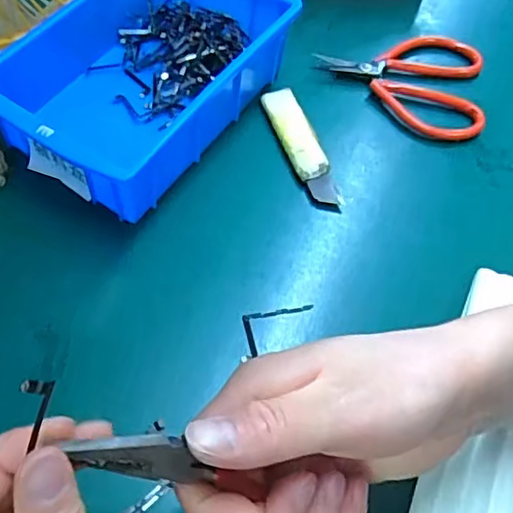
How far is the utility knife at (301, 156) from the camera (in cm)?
42.1
